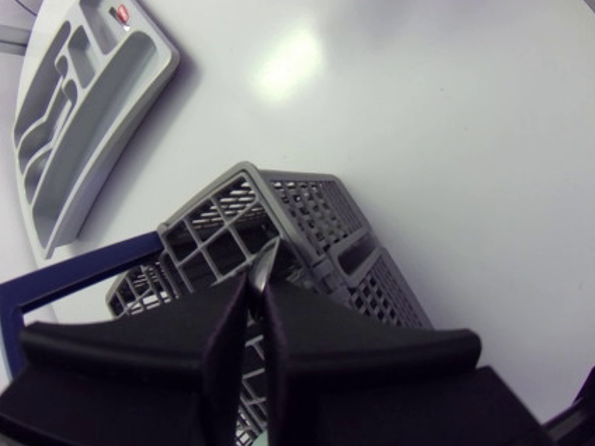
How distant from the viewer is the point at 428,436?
3.4cm

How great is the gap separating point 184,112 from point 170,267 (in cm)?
19.7

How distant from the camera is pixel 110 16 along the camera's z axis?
32.0 centimetres

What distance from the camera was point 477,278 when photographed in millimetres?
199

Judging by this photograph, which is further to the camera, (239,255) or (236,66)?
(236,66)

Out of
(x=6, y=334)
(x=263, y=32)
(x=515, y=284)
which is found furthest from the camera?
(x=263, y=32)

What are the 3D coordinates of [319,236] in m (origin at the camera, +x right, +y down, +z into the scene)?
(0.010, 0.006, 0.141)

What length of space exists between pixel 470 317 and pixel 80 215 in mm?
453

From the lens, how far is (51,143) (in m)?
0.370

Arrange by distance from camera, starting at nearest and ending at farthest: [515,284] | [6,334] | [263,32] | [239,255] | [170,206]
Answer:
[6,334] → [239,255] → [515,284] → [263,32] → [170,206]

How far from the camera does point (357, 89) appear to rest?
0.216 m

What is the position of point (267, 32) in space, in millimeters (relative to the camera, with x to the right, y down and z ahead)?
(-22, -163, 238)

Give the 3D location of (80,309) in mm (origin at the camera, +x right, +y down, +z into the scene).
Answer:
(-356, 154, 429)

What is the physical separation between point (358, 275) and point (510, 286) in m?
0.135

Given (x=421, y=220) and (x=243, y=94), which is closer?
(x=421, y=220)

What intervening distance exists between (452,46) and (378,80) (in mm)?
64

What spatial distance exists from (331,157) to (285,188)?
10.6 cm

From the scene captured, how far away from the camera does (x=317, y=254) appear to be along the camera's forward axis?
0.377ft

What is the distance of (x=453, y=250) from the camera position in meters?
0.205

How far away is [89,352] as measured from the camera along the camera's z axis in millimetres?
36

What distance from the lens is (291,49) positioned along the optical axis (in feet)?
0.760

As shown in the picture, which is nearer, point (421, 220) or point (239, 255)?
point (239, 255)

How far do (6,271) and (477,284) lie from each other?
77.3 centimetres
